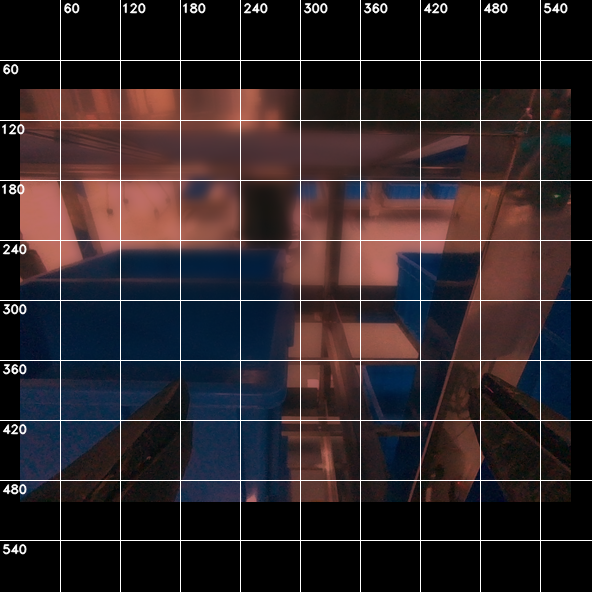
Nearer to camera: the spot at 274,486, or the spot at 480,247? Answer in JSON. {"answer": "spot at 480,247"}
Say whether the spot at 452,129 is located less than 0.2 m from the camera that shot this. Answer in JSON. {"answer": true}
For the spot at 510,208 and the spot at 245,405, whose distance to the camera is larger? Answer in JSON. {"answer": "spot at 245,405"}
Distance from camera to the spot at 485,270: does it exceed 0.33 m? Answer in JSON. {"answer": false}
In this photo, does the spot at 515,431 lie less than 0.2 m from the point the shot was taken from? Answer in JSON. {"answer": true}
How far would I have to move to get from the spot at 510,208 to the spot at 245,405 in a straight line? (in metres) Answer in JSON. {"answer_m": 0.228}
